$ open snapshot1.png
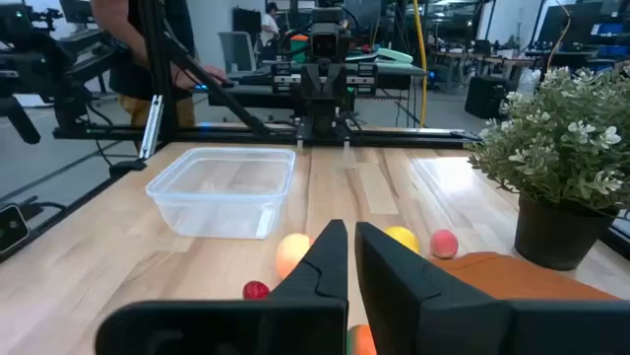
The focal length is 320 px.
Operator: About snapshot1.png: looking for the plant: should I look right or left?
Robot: right
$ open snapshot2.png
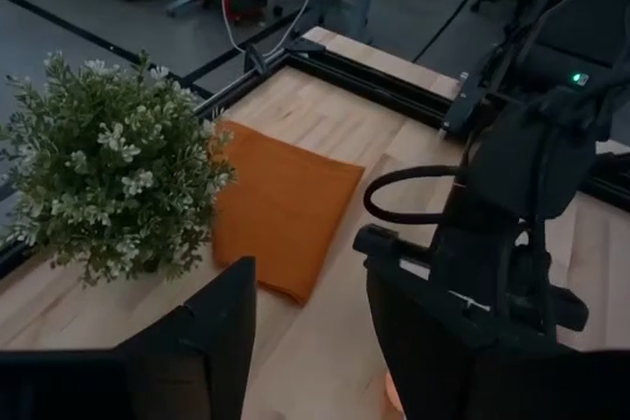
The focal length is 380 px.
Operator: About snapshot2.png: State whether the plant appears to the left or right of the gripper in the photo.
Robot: left
